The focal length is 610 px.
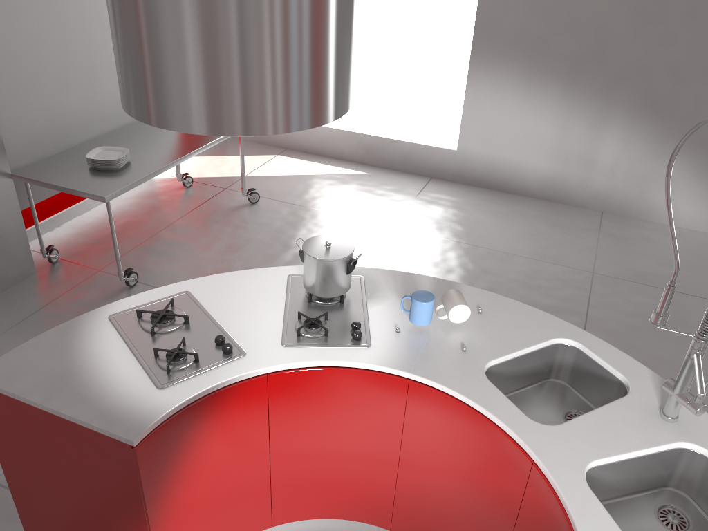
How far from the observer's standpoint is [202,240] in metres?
4.42

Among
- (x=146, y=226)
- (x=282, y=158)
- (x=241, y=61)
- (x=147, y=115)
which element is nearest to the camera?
(x=241, y=61)

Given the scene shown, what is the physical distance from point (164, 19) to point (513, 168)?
14.2 ft

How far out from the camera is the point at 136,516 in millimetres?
1840

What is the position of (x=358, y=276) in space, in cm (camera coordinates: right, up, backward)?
(2, -4, -243)

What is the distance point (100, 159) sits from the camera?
3.68 metres

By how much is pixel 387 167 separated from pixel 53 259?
3.01 meters

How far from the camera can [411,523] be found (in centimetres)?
227

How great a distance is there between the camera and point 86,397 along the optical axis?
179cm

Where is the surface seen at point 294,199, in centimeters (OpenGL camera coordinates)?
(-50, 55, -510)

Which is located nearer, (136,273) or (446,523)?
(446,523)

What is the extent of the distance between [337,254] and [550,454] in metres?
0.95

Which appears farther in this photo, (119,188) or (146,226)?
(146,226)

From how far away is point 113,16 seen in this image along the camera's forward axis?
1.49 m

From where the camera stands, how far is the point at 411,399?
1993 mm

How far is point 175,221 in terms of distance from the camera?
4.66m

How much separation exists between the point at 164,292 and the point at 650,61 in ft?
13.2

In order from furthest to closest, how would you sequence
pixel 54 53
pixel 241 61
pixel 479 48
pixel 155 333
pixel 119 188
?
pixel 479 48
pixel 54 53
pixel 119 188
pixel 155 333
pixel 241 61

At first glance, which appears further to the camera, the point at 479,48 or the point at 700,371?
the point at 479,48

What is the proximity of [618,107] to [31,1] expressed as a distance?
13.5 ft

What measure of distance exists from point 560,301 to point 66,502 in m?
3.05

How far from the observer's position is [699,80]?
447 centimetres

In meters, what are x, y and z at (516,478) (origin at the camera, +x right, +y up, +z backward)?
(0.47, -0.62, -1.78)
